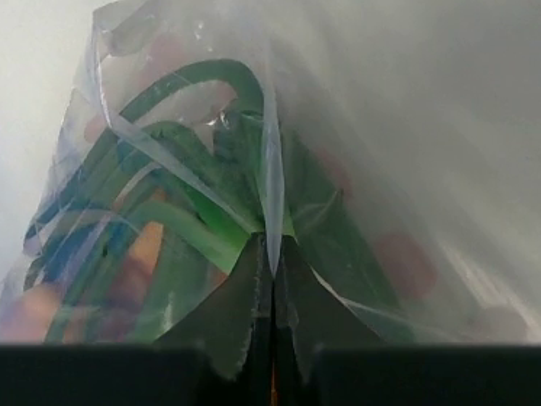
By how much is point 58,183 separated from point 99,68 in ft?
0.211

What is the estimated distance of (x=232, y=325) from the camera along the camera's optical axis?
0.289 ft

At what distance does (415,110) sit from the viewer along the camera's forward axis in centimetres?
17.4

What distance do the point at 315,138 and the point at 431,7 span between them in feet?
0.187

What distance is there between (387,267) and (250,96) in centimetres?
7.5

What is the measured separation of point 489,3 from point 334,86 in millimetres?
54

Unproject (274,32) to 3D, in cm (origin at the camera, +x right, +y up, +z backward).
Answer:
(0.2, 5.8, -19.0)

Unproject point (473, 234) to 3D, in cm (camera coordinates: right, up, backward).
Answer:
(6.3, -1.0, -17.6)

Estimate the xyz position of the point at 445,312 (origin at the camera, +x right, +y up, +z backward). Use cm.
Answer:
(5.8, -3.6, -19.0)

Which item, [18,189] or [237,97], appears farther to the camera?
[18,189]

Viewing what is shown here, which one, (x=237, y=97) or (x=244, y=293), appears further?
(x=237, y=97)

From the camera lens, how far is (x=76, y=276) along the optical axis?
23.8 centimetres

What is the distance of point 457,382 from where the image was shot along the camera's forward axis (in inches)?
1.31

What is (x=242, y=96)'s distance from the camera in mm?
191

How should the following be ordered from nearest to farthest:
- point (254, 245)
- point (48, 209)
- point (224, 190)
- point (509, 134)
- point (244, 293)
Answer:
point (244, 293)
point (254, 245)
point (509, 134)
point (224, 190)
point (48, 209)

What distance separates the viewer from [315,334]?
84 millimetres

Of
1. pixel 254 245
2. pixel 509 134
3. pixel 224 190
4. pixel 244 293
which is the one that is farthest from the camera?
pixel 224 190

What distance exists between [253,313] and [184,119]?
121mm

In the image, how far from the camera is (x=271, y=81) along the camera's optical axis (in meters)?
0.191

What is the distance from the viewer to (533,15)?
0.488 feet

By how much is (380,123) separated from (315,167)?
2.7 cm

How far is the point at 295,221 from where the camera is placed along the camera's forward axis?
19.3cm
